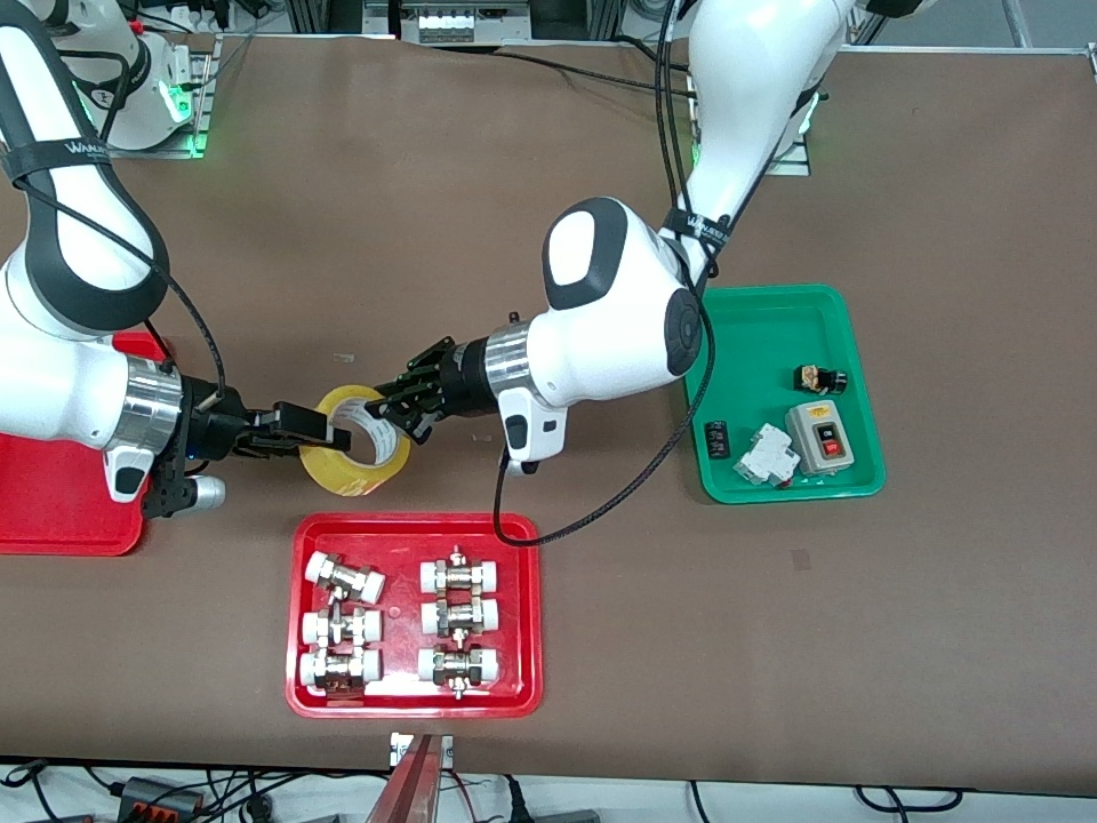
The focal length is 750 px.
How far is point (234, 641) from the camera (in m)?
1.01
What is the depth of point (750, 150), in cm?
66.5
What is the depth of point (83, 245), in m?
0.53
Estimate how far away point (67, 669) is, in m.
1.00
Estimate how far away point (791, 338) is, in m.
1.15
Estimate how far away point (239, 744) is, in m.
0.97
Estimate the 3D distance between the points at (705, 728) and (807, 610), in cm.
21.6
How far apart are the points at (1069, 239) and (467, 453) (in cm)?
104.8
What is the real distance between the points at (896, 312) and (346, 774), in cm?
106.1
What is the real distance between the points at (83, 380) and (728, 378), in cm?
89.9
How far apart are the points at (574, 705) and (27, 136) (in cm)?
88.2
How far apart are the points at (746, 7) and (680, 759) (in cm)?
85.8
